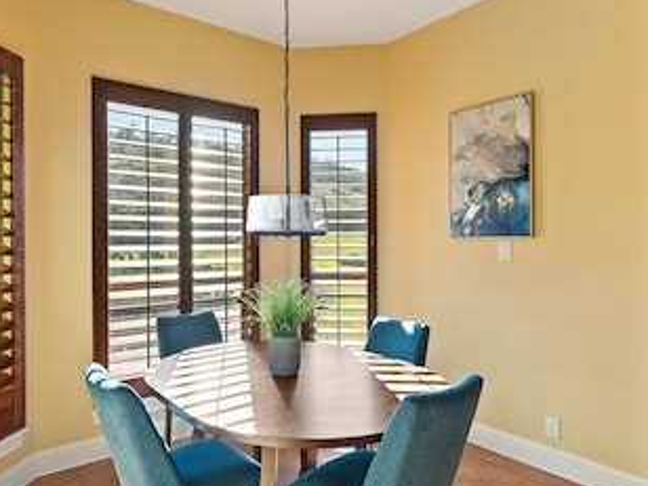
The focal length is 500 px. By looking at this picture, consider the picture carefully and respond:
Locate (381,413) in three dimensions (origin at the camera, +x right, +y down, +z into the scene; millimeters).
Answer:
(207, 621, 1814)

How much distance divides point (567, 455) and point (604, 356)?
2.07ft

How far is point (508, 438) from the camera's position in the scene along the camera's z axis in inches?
125

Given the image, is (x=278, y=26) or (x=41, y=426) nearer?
(x=41, y=426)

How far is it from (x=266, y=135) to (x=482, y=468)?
2746 millimetres

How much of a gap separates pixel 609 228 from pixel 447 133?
4.12 ft

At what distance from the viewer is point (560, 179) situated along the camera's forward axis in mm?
2954

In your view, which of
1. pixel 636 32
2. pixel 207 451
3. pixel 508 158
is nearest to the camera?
pixel 207 451

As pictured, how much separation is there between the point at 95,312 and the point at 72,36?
5.58ft

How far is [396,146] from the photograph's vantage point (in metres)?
3.92

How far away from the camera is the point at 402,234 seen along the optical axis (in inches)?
153

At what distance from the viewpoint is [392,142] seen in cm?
395

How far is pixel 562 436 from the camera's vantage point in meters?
2.93

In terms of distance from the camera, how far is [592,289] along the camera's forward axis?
2.83 meters

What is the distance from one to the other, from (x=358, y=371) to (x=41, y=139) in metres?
2.24

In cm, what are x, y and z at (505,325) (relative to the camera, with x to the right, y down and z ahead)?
(116, 53, 322)

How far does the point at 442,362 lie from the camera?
3583 mm

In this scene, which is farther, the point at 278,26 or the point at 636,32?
the point at 278,26

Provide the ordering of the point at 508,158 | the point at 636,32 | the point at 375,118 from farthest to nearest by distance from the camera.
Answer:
the point at 375,118 > the point at 508,158 > the point at 636,32

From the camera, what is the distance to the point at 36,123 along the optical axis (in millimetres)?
2825

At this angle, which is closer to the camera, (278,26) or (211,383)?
(211,383)

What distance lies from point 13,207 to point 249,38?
2.10 metres

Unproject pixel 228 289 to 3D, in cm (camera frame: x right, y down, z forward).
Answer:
(-72, 35, 368)
